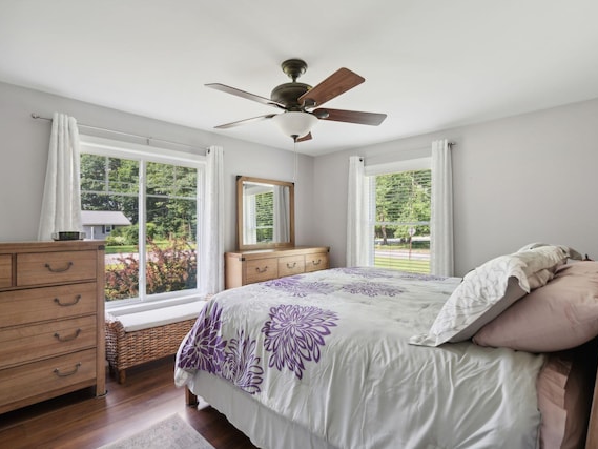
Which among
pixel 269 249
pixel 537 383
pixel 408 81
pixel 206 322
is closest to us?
pixel 537 383

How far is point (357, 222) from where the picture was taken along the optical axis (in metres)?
4.47

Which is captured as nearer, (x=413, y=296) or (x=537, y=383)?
(x=537, y=383)

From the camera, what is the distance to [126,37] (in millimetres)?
1914

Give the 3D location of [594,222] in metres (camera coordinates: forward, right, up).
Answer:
(2.85, 2.69, 0.02)

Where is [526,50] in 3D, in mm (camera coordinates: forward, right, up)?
(2057, 1494, 1140)

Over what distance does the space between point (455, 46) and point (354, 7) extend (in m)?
0.79

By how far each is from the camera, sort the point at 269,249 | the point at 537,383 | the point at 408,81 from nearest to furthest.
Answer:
the point at 537,383 → the point at 408,81 → the point at 269,249

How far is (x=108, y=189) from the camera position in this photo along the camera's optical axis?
3194 millimetres

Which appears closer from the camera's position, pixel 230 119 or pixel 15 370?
pixel 15 370

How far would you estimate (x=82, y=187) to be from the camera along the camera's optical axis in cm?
302

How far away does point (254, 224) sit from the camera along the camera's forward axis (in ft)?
14.2

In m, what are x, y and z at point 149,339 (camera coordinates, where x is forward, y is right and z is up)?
(2.79, -1.32, -1.02)

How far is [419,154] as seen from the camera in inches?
156

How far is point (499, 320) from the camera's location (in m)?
1.15

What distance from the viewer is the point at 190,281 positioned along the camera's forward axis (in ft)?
12.5

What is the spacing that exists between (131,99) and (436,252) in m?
3.55

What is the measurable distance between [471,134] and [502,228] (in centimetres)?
111

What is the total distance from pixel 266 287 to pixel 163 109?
6.90 feet

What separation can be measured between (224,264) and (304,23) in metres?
2.84

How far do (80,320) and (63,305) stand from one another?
162 millimetres

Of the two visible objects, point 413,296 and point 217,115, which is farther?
point 217,115

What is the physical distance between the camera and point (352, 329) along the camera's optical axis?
1.44m
